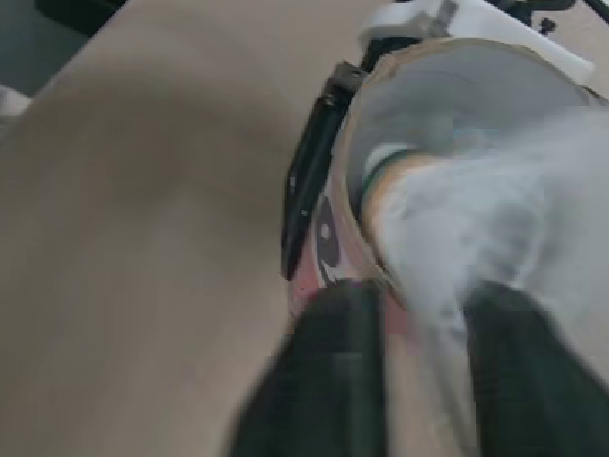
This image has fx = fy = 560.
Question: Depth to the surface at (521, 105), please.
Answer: The camera is 5.0 inches from the surface at (521, 105).

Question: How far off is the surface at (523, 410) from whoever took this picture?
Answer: Roughly 2.5 inches from the viewpoint.

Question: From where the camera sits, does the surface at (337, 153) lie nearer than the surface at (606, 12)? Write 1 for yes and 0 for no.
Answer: 1

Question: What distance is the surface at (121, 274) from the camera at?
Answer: 9.2 inches or so.

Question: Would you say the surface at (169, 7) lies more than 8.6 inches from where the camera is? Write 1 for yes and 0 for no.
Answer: 1

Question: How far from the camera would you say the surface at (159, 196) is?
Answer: Roughly 10.3 inches from the viewpoint.

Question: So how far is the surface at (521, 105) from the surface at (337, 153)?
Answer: They're about 1.8 inches apart.

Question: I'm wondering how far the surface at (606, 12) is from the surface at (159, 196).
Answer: Around 9.1 inches, point to point.

